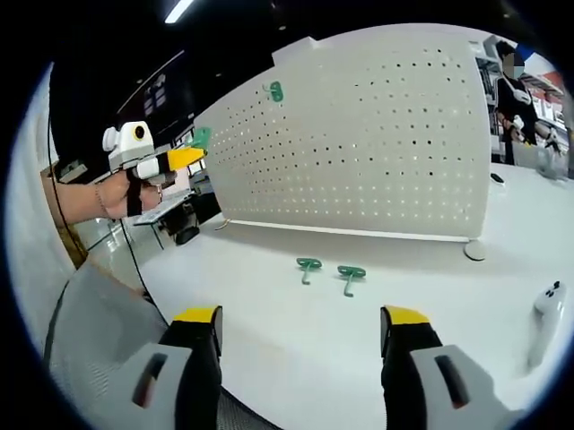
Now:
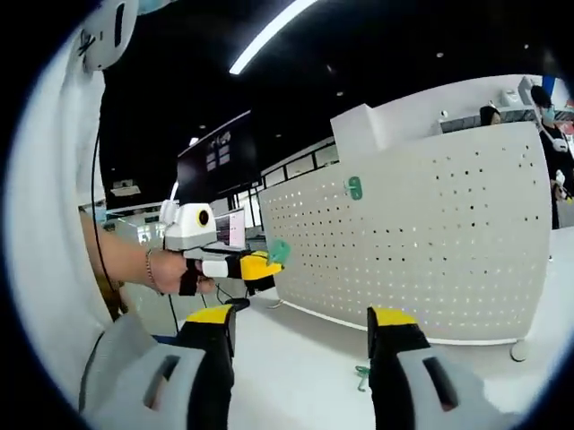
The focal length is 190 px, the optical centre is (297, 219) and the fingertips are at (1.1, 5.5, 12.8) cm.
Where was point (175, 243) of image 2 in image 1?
[116, 161]
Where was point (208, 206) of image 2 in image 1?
[143, 122]
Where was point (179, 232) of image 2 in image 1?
[119, 149]
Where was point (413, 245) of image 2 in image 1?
[351, 146]
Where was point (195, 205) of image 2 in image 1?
[131, 123]
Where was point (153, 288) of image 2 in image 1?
[105, 216]
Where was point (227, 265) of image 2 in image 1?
[157, 161]
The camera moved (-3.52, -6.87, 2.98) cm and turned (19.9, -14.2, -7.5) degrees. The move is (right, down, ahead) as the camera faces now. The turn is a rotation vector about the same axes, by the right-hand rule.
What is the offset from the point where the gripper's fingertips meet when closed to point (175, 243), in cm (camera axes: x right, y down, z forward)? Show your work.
Same point in image 1: (116, 161)
Lens distortion: too large to triangulate
Depth ≈ 22.3 cm
Right of the camera ≈ -17.0 cm
Down from the camera ≈ 3.3 cm
From the fingertips = (right, down, depth) - fingertips = (-17.0, 3.3, 22.3) - (1.1, 5.5, 12.8) = (-18.1, -2.2, 9.5) cm
Is that point where the fingertips would close? no
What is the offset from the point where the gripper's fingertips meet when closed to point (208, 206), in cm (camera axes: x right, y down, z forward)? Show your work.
Same point in image 1: (143, 122)
Lens distortion: too large to triangulate
Depth ≈ 26.2 cm
Right of the camera ≈ -13.3 cm
Down from the camera ≈ -2.0 cm
From the fingertips = (right, down, depth) - fingertips = (-13.3, -2.0, 26.2) - (1.1, 5.5, 12.8) = (-14.4, -7.5, 13.4) cm
Is that point where the fingertips would close? no
